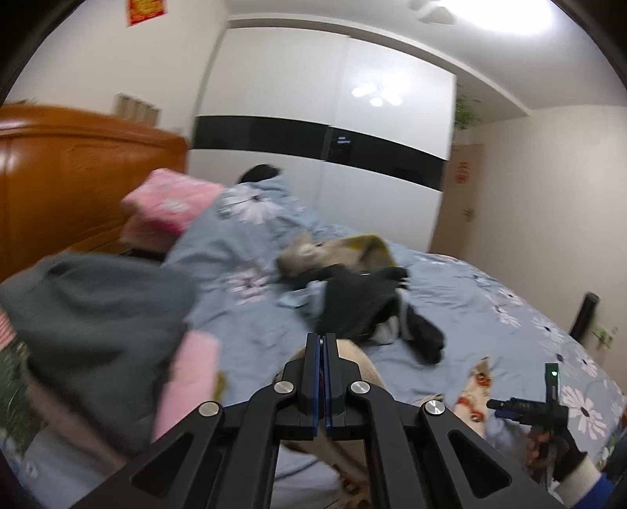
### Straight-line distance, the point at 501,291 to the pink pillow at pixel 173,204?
roughly 145.4 cm

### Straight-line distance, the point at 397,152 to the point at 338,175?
roughly 51.9 cm

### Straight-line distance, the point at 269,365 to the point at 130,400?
roughly 32.6 cm

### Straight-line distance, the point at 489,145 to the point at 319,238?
roughly 303.7 cm

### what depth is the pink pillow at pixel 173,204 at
roughly 53.4 cm

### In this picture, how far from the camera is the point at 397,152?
roughly 163.4 cm

